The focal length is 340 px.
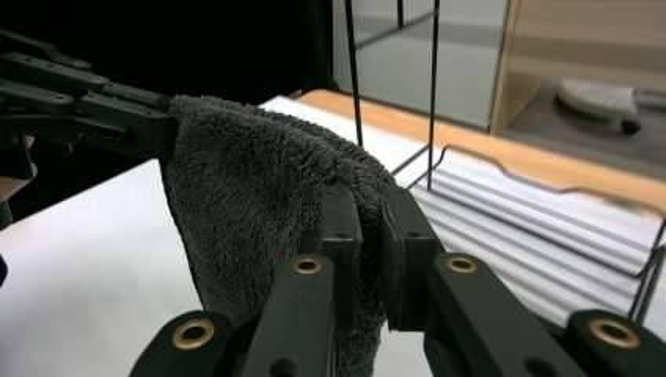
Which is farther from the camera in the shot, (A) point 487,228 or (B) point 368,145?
(B) point 368,145

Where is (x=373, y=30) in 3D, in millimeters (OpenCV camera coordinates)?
(198, -768, 1660)

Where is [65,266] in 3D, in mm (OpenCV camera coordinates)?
(-296, 87, 375)

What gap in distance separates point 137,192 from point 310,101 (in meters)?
0.369

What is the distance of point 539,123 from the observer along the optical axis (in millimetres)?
1603

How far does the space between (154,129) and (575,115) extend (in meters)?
1.930

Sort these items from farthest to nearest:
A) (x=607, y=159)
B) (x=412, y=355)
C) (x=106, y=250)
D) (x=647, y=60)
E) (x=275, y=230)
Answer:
1. (x=607, y=159)
2. (x=647, y=60)
3. (x=106, y=250)
4. (x=412, y=355)
5. (x=275, y=230)

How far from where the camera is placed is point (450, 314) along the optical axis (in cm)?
6.1

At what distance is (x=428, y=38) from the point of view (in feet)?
4.956

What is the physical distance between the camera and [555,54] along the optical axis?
1.211 meters

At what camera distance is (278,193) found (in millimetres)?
124

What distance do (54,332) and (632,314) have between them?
48.4 centimetres

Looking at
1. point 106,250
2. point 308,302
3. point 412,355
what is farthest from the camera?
point 106,250

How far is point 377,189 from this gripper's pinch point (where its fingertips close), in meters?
0.012

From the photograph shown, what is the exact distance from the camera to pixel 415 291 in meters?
0.078

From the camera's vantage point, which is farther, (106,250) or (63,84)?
(106,250)

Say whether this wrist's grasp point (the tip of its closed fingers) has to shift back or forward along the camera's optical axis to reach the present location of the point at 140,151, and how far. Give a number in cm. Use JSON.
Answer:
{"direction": "forward", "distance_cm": 5.2}

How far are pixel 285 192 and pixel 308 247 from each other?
41mm

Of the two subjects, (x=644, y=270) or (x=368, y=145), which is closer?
(x=644, y=270)

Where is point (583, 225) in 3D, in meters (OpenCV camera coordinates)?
(0.243, 0.036, 0.328)

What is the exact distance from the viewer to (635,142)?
4.549 ft

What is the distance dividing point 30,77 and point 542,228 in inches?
15.84

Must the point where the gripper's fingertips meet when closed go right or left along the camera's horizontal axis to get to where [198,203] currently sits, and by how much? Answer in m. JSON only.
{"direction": "left", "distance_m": 0.073}

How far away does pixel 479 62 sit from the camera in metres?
1.402

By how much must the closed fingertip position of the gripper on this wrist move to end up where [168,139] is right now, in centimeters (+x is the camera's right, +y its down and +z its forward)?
(-8.7, -3.0, 5.1)

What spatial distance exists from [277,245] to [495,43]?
1.484 metres

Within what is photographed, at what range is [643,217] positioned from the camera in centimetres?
32.7
